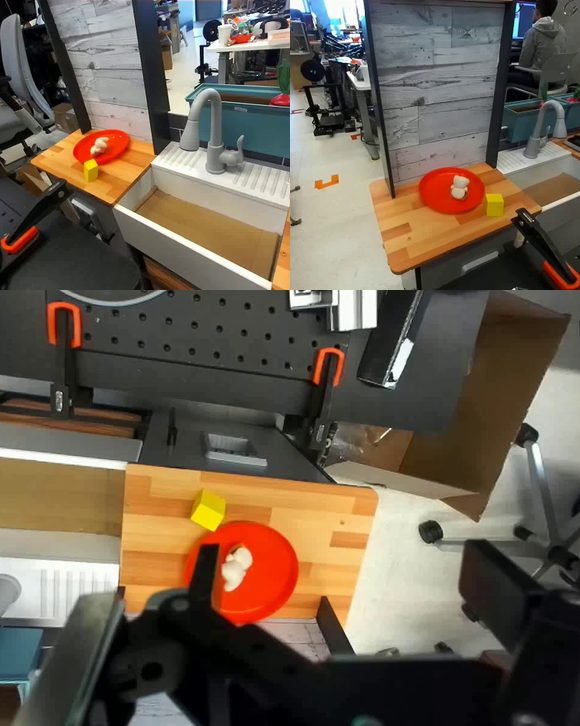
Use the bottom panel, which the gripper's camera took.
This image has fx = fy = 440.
Question: How far back from the lens is the plate located at 271,579 in inches? A rough figure will do.
Answer: Close to 29 inches.

Question: How far does the white sink located at 1,538 lie from the point of view of this shot in inches? A rough figure will do.
Answer: It's 28 inches away.

Question: Could you tell me whether the yellow block located at 207,510 would fit into a gap 1.2 inches wide?
Answer: No.

